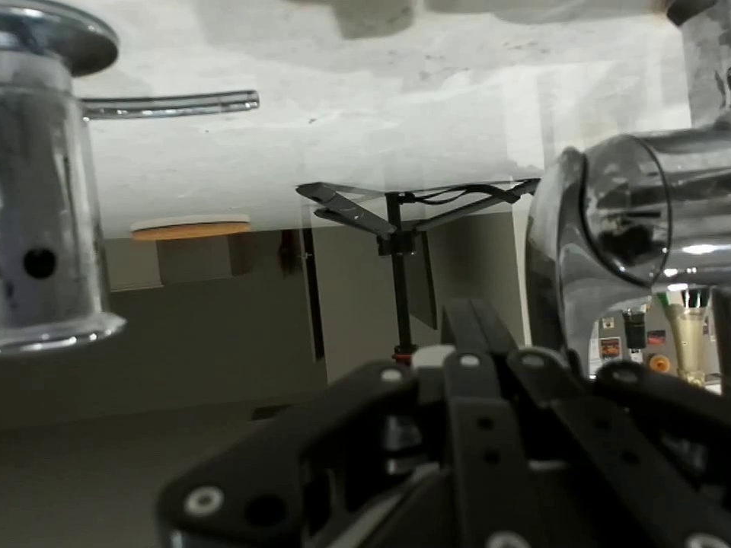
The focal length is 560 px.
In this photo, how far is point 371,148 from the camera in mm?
363

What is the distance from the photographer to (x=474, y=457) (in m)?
0.089

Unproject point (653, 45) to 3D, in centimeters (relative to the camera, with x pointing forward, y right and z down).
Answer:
(20.4, 10.5, -8.3)

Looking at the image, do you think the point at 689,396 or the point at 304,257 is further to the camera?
the point at 304,257

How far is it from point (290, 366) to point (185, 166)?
5.685 meters

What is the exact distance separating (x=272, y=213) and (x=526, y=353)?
2.418ft

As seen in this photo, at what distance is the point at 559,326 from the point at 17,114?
5.71 inches

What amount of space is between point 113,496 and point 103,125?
170.40 inches

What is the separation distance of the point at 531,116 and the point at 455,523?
10.86 inches

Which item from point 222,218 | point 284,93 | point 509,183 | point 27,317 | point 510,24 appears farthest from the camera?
point 222,218

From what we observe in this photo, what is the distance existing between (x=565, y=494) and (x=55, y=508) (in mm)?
4585

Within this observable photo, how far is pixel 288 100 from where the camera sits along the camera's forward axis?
0.758 feet

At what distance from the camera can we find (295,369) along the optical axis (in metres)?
5.922

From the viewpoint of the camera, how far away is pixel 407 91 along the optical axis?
9.28 inches

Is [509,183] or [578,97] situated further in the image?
[509,183]

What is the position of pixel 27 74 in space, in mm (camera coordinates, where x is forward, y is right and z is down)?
(137, -83, -49)

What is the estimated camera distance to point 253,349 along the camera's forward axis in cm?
583.2

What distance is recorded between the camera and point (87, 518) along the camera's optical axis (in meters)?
3.637

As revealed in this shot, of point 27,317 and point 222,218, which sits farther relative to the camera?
point 222,218

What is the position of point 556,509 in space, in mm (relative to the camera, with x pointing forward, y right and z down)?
(86, 29, 36)

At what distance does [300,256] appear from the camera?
6.137 m

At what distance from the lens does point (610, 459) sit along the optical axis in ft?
0.290

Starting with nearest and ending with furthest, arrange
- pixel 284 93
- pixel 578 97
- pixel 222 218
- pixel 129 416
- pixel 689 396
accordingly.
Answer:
pixel 689 396
pixel 284 93
pixel 578 97
pixel 222 218
pixel 129 416
